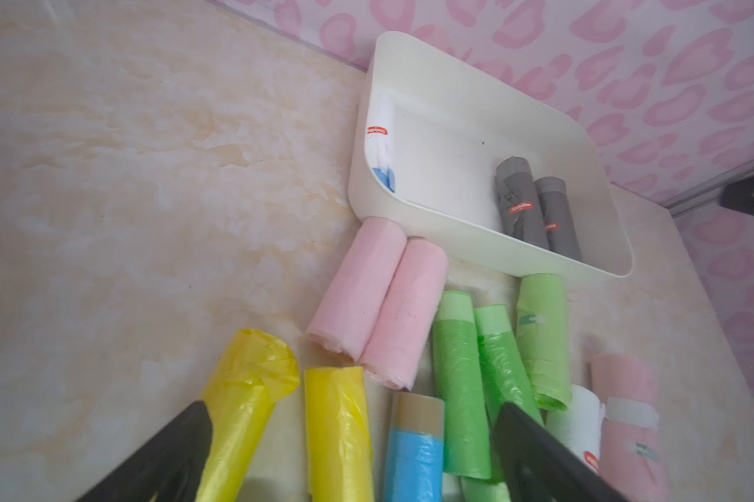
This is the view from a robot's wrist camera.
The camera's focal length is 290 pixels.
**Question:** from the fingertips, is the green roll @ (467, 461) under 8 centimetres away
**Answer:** No

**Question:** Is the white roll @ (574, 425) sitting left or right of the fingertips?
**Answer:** right

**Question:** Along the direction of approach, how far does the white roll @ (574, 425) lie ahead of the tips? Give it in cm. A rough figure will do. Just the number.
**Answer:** 11

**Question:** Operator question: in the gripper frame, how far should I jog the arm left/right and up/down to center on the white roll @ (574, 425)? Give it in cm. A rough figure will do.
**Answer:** right 21; down 17

